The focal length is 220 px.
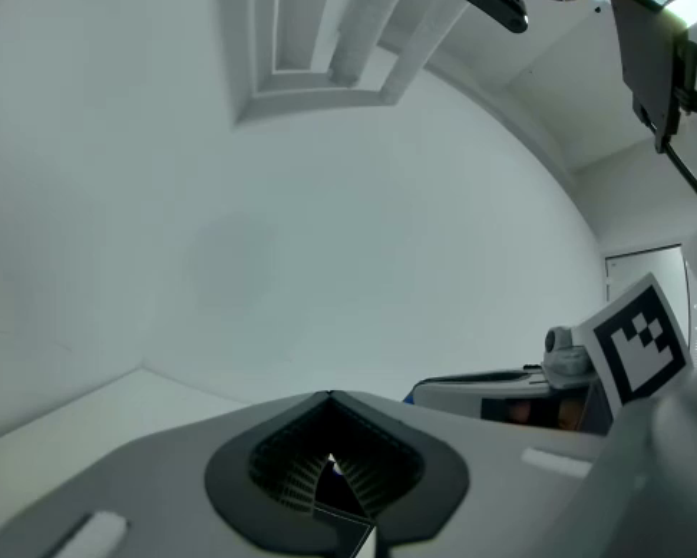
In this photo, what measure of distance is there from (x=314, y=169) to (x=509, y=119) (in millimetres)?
2032

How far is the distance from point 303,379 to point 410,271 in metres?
0.475

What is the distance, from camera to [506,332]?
2.703 ft

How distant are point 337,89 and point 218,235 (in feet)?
2.509

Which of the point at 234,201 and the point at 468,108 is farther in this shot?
the point at 468,108

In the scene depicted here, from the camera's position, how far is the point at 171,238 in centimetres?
49.3

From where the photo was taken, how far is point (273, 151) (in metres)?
0.623

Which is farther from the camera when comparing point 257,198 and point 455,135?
point 455,135

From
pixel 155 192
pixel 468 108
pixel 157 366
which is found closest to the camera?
pixel 155 192

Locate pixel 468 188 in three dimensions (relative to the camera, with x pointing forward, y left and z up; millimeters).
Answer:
(859, -526, 399)

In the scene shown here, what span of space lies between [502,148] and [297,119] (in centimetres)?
116.2

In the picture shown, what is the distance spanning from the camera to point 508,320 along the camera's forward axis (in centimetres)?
83.4

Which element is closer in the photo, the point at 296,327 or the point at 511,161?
the point at 296,327

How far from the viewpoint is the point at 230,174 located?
572 millimetres

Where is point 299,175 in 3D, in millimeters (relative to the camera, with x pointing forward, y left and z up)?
(638, 152, 327)

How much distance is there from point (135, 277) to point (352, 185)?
68.9cm

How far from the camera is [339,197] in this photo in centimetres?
66.7

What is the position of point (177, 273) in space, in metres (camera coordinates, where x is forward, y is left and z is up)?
(0.495, 0.468, 0.021)

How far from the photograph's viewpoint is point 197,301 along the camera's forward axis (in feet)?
1.656

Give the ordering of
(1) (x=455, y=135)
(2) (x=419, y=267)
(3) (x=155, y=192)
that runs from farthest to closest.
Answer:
(1) (x=455, y=135) > (2) (x=419, y=267) > (3) (x=155, y=192)

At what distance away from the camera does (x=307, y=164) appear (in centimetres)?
65.2

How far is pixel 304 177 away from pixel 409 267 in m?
0.446

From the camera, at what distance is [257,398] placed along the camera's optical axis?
1.697ft
